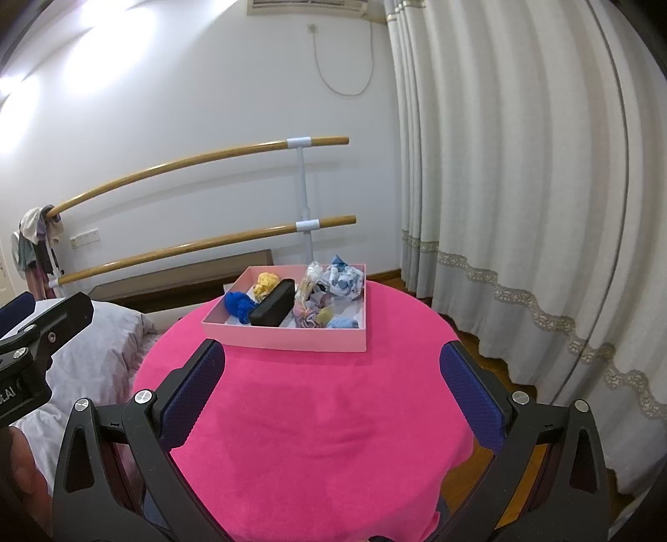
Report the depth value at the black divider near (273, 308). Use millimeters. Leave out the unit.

434

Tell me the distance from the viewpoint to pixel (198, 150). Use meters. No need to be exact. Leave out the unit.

1.29

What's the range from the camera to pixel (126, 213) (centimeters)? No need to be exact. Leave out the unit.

127

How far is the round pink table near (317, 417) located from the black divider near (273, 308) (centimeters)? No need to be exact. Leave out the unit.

21

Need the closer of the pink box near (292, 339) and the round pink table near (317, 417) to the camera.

round pink table

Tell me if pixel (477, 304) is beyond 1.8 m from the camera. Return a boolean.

false

